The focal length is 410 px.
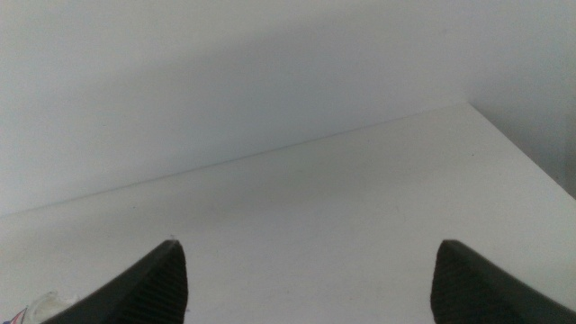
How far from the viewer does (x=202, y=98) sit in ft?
2.055

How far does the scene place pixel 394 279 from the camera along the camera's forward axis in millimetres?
352

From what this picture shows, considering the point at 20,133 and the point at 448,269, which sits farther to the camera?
the point at 20,133

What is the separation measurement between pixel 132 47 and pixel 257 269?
14.91 inches

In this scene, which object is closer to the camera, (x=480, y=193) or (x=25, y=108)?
(x=480, y=193)

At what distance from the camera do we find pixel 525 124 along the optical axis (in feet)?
2.078

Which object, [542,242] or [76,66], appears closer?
[542,242]

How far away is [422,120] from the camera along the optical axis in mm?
610

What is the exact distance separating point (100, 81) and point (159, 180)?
0.600 feet

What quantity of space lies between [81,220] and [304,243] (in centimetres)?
40.0

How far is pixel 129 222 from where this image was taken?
23.26 inches

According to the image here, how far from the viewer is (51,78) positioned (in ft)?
2.016

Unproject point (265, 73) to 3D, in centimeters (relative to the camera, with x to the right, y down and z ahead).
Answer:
(-2.4, -13.5, 60.5)

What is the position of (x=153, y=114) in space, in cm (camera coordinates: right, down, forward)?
(-20.2, -7.8, 64.1)

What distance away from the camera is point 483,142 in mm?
506

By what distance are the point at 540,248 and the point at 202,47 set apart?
18.80 inches

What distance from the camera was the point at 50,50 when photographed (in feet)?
1.949

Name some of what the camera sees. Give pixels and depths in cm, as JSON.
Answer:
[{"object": "shoe", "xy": [40, 309], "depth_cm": 45.8}]
